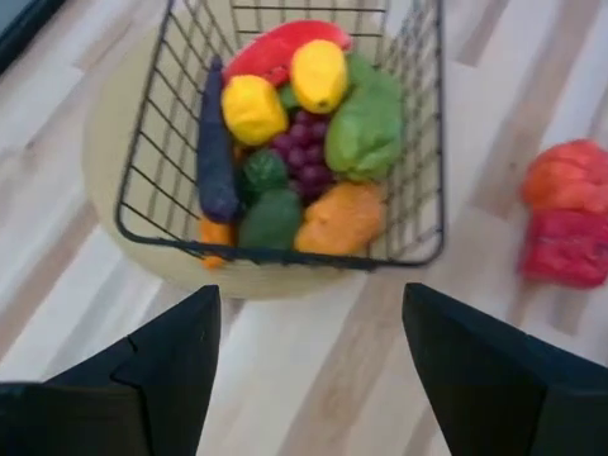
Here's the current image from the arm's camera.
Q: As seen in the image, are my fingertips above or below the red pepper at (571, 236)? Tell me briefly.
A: The fingertips appear below the red pepper at (571, 236) in the image.
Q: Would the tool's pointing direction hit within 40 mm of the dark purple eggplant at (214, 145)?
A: no
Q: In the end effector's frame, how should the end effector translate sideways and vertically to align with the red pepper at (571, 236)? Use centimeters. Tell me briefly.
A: Go 21.9 cm to the right and 5.4 cm down.
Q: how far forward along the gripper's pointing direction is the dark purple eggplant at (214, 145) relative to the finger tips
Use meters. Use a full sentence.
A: The fingertips would draw even with the dark purple eggplant at (214, 145) after a forward move of 0.268 m.
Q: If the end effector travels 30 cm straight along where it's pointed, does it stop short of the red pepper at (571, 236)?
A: no
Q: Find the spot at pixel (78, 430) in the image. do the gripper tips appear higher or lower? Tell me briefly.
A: The gripper tips are higher in the image.
